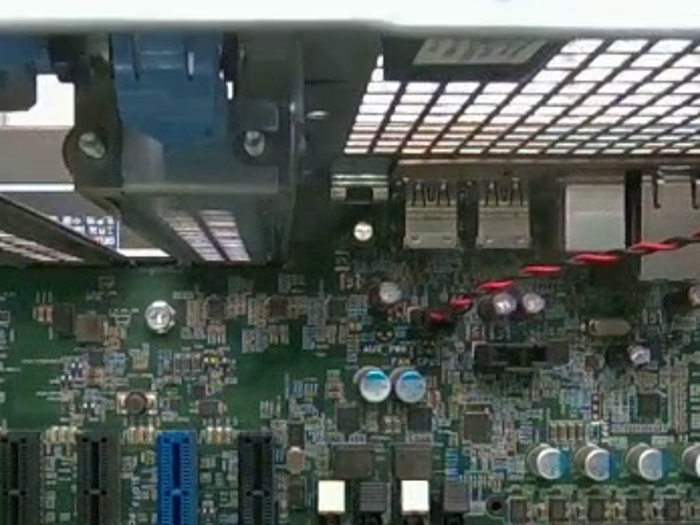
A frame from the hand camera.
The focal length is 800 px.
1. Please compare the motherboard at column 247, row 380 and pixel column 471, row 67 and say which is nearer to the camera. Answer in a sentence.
Depth-wise, of the motherboard at column 247, row 380 and pixel column 471, row 67, the nearer is pixel column 471, row 67.
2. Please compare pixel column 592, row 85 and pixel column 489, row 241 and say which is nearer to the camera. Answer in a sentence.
Depth-wise, of pixel column 592, row 85 and pixel column 489, row 241, the nearer is pixel column 592, row 85.
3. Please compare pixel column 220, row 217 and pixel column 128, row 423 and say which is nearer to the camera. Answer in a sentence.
Depth-wise, of pixel column 220, row 217 and pixel column 128, row 423, the nearer is pixel column 220, row 217.
